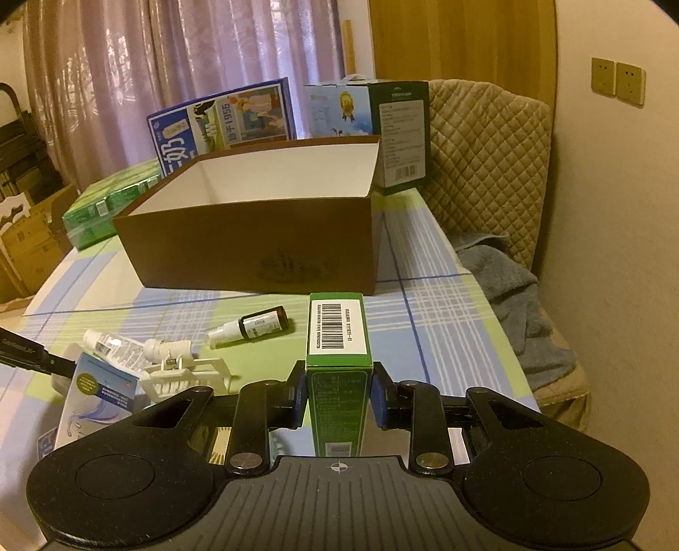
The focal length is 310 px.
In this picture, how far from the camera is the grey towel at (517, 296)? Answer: 25.2 in.
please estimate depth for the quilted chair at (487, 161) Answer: 25.8 in.
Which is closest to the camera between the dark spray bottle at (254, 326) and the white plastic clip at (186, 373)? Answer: The white plastic clip.
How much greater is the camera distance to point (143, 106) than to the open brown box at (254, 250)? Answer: 33.9 in.
